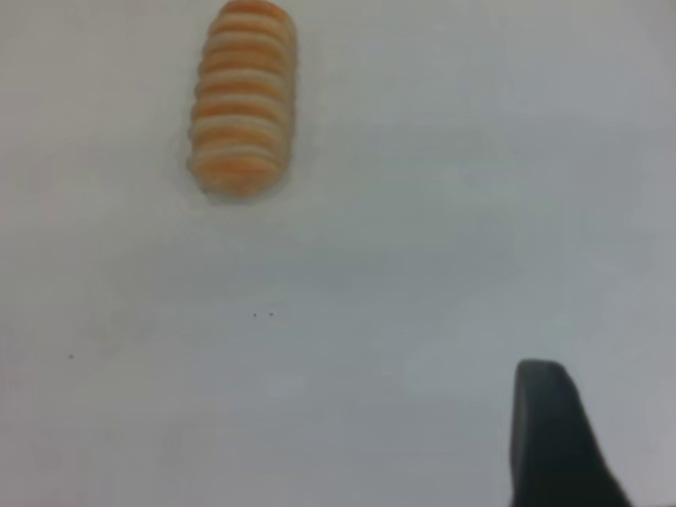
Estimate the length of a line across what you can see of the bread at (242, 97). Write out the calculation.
Actual size: about 6.3 cm
Opposite edges: (196, 92), (293, 103)
Size in pixels = sqrt((293 - 196)^2 + (103 - 92)^2) = 98 px
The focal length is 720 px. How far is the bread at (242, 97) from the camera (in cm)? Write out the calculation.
Depth = focal length * actual size / size in pixels = 720 * 6.3 / 98 = 46.3 cm
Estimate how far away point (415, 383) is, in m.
0.423
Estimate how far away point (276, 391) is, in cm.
41.9
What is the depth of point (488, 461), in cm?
40.5
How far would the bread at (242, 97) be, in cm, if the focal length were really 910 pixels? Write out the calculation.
Depth = focal length * actual size / size in pixels = 910 * 6.3 / 98 = 58.5 cm
